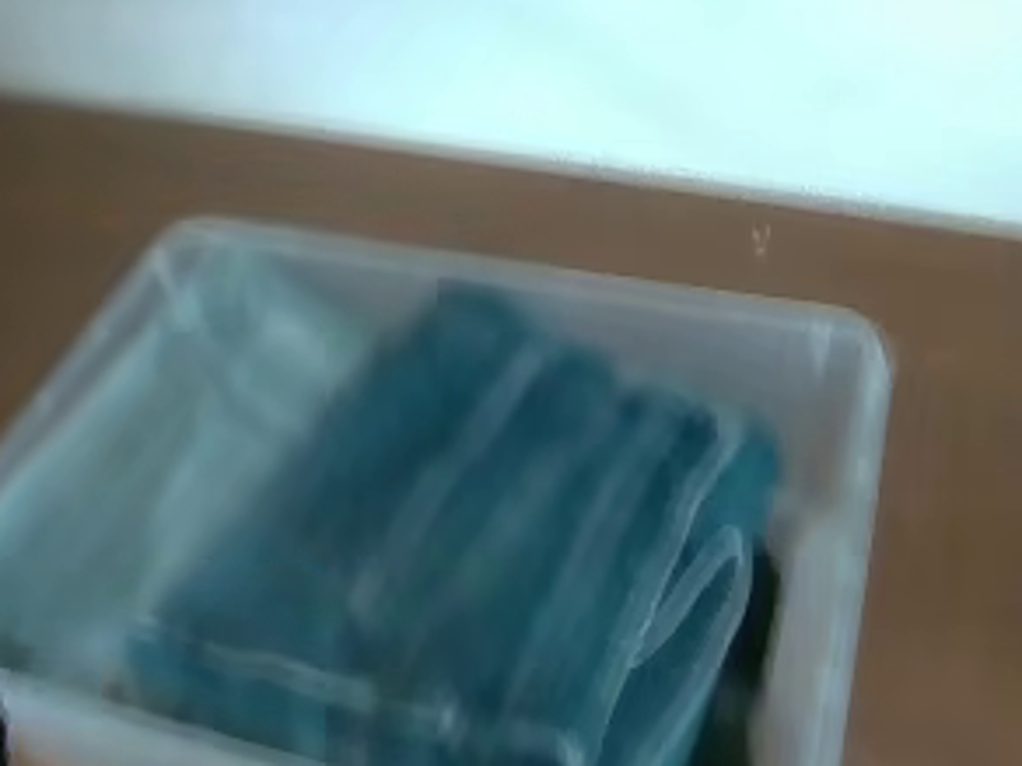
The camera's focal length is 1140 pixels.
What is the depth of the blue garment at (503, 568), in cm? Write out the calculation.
Actual size ≈ 21.2 cm
Endpoints: (275, 483), (724, 651)
Apparent size = √((724 - 275)² + (651 - 483)²) = 479 px
Distance = focal length · actual size / apparent size = 1140 · 21.2 / 479 = 50.5 cm
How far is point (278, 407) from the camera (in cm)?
57.5
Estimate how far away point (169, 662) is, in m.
0.462
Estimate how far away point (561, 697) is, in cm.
44.4
